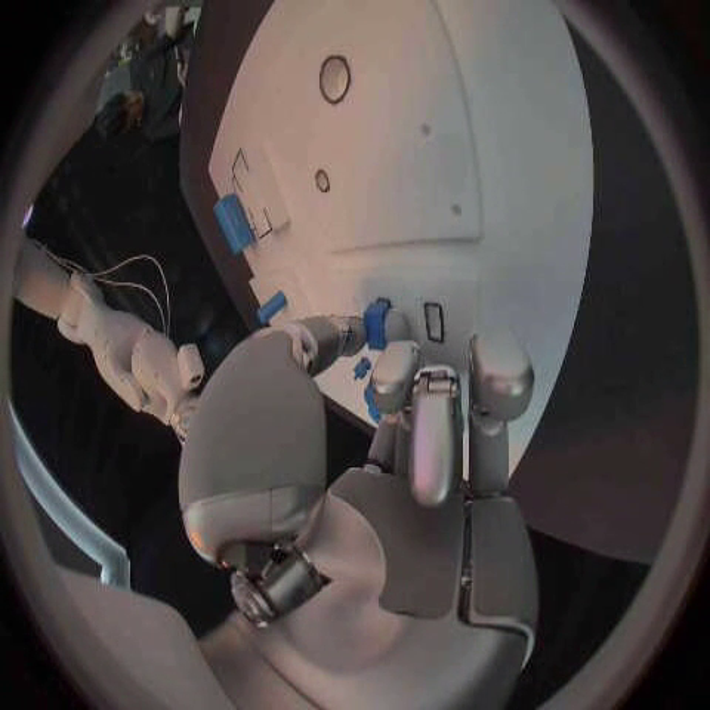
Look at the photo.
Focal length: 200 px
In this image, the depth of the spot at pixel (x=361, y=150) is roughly 8.4 centimeters.
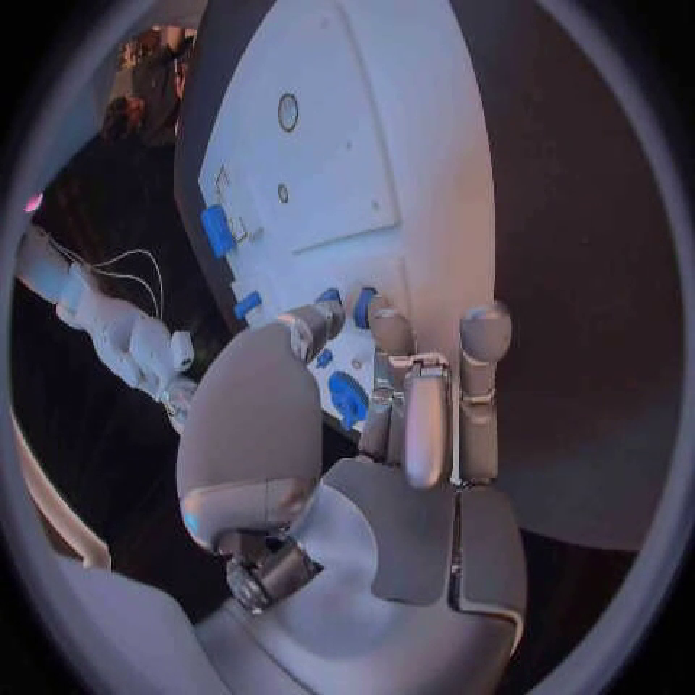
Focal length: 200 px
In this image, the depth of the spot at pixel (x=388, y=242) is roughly 11.2 centimeters.
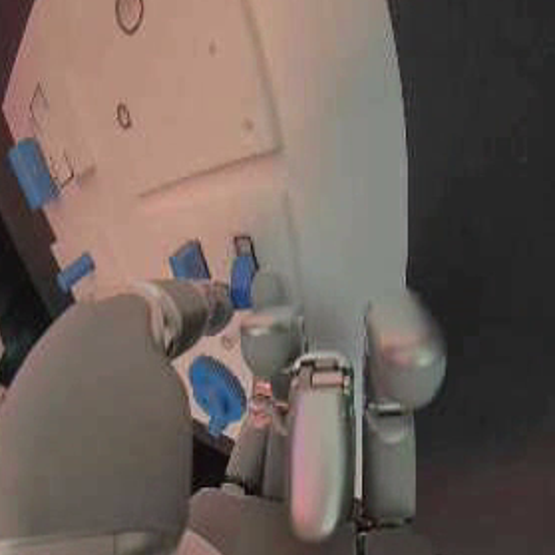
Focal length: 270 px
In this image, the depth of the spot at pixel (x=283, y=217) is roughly 12.9 centimeters.
